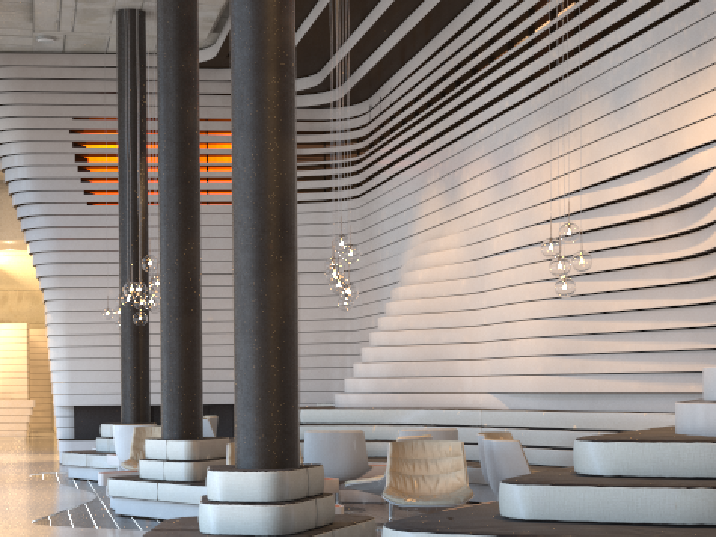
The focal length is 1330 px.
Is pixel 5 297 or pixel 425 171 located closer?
pixel 425 171

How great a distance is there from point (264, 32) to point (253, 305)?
154 cm

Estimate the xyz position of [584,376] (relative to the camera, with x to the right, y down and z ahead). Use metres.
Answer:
(2.10, 1.00, 12.27)

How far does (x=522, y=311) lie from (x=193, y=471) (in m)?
3.74

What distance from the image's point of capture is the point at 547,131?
12547 millimetres

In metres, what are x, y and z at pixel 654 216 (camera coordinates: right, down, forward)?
(2.43, -0.42, 10.91)

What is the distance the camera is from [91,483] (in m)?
16.3

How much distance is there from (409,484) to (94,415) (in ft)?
39.2

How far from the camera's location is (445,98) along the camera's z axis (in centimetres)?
1580

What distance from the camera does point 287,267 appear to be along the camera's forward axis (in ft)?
25.0

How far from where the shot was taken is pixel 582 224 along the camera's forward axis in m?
11.9

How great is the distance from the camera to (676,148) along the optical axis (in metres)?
10.0

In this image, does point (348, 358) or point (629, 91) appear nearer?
point (629, 91)

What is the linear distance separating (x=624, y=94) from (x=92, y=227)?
11.3 metres

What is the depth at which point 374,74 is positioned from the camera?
60.6ft

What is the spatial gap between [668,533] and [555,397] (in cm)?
743

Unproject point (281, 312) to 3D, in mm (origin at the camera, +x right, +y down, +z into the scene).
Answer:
(-436, 256, 7561)

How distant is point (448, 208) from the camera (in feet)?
50.8

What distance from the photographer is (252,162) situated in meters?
7.61

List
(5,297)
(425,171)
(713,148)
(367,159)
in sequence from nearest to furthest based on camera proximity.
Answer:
1. (713,148)
2. (425,171)
3. (367,159)
4. (5,297)

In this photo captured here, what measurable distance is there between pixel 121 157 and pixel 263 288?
33.2 ft

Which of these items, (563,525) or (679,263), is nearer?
(563,525)

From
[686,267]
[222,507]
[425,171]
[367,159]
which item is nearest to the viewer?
[222,507]
